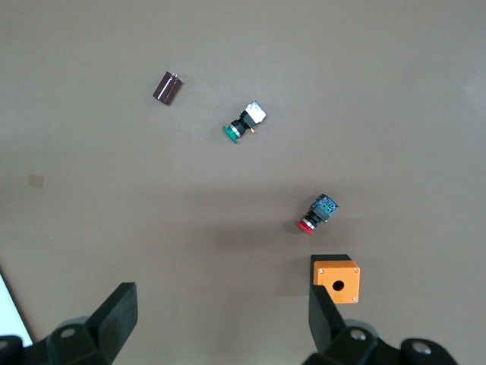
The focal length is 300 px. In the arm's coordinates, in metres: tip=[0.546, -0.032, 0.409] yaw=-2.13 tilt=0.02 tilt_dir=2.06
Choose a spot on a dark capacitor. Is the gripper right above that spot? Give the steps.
Dark capacitor: pixel (169, 85)
Where the gripper would land: (239, 186)
Gap right in the image: about -0.118 m
Gap up in the image: about 0.187 m
Image right, in the arm's axes = (cos(yaw), sin(yaw)) = (cos(-2.13), sin(-2.13)) = (-0.531, -0.848)
Image up, in the arm's axes = (-sin(yaw), cos(yaw)) = (0.848, -0.531)
Move = gap right * image right + gap up * image up = -0.118 * (-0.531, -0.848) + 0.187 * (0.848, -0.531) = (0.221, 0.001) m
Goal = tip + move = (0.546, -0.032) + (0.221, 0.001) = (0.767, -0.031) m
Length of the move = sqrt(0.221^2 + 0.001^2) = 0.221 m
Lined up (within 0.02 m)? 0.221 >= 0.02, so no
